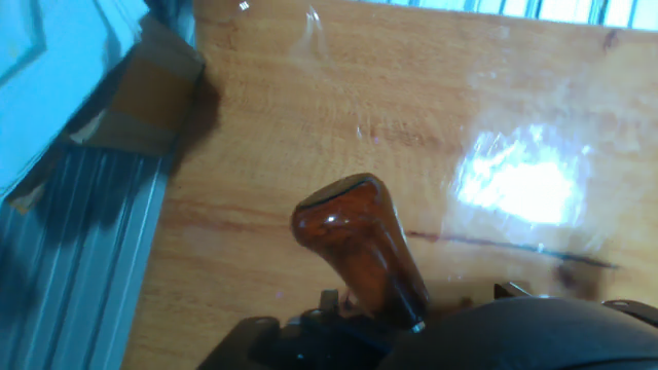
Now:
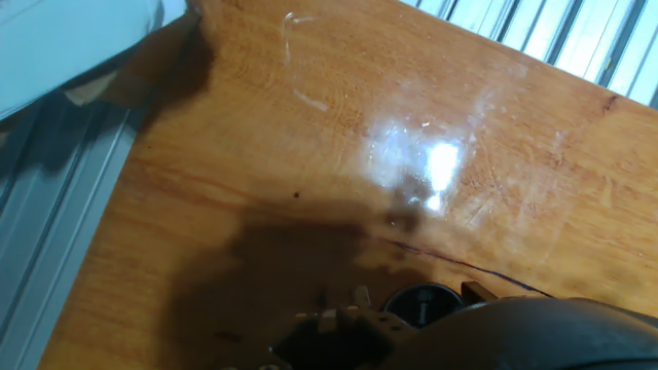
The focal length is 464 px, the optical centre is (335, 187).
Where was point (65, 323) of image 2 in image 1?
[129, 359]
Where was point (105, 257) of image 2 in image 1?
[155, 293]
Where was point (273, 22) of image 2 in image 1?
[264, 53]
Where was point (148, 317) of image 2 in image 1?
[195, 343]
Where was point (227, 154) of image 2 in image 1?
[242, 179]
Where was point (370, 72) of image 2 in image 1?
[355, 74]
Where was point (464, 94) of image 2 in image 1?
[449, 70]
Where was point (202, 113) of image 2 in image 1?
[216, 148]
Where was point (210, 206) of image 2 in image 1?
[234, 229]
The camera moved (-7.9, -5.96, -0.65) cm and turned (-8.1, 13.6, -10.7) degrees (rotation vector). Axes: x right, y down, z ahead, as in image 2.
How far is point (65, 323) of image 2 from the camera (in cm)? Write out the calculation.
Same point in image 1: (129, 359)
Lens distortion: small
Corrected for the turn = (129, 359) rotated by (8.1, -13.6, 10.7) degrees = (-37, 252)
Parallax in x = -37 − 65 = -102 px
Pixels from centre = -37 − 335 = -372 px
Depth = (focal length × move right − pixels from centre × move ahead) ÷ parallax = (464 × (-7.9) − (-372) × (-0.65)) ÷ (-102) = (-3665.6 − 241.8) ÷ (-102) = -3907.4 ÷ (-102) = 38.3 cm
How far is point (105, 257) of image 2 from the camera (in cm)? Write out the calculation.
Same point in image 1: (155, 293)
Lens distortion: small
Corrected for the turn = (155, 293) rotated by (8.1, -13.6, 10.7) degrees = (5, 185)
Parallax in x = 5 − 105 = -100 px
Pixels from centre = 5 − 335 = -330 px
Depth = (focal length × move right − pixels from centre × move ahead) ÷ parallax = (464 × (-7.9) − (-330) × (-0.65)) ÷ (-100) = (-3665.6 − 214.5) ÷ (-100) = -3880.1 ÷ (-100) = 38.8 cm
